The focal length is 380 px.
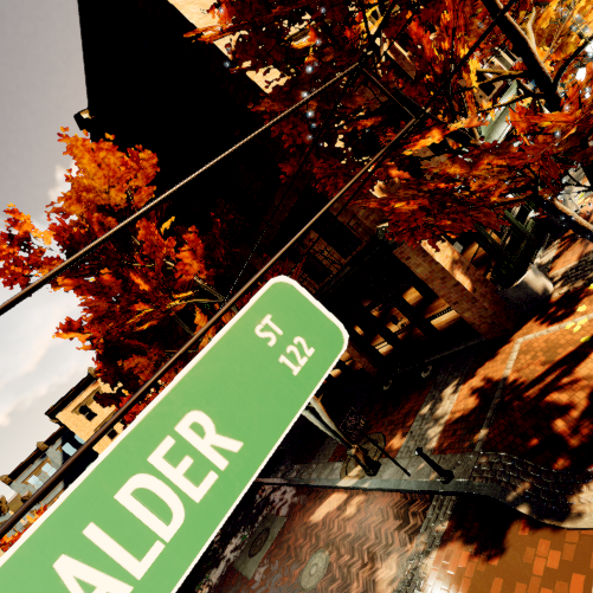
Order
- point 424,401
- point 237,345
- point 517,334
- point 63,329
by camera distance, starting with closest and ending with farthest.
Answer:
point 237,345, point 517,334, point 424,401, point 63,329

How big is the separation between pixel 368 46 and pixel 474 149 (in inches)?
157

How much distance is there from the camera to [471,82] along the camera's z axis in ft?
22.7

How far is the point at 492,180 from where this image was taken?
6669mm

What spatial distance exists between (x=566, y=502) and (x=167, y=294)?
9165 mm

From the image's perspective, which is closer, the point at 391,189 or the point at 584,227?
the point at 584,227

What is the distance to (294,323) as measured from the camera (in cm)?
173

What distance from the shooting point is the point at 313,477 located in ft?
40.6

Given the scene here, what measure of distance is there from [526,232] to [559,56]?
492 centimetres

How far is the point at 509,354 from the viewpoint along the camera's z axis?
29.7 feet

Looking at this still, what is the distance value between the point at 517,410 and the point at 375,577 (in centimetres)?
425

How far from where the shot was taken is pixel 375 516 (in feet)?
27.5

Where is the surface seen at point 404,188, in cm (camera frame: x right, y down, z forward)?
(208, -205, 769)

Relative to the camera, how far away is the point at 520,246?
11.7 meters

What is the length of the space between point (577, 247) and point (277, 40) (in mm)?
9069

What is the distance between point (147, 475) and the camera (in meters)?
1.24

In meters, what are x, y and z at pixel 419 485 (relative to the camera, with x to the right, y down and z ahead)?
(2.59, 4.04, 7.80)

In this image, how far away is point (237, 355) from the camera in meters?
1.56

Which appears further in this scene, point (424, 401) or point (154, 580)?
point (424, 401)

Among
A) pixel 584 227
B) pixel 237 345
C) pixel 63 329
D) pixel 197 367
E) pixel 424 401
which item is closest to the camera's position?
pixel 197 367

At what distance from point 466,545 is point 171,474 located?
21.9 feet

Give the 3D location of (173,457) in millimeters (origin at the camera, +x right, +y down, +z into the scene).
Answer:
(-445, 582, 1298)

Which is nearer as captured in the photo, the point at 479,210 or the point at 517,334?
the point at 479,210
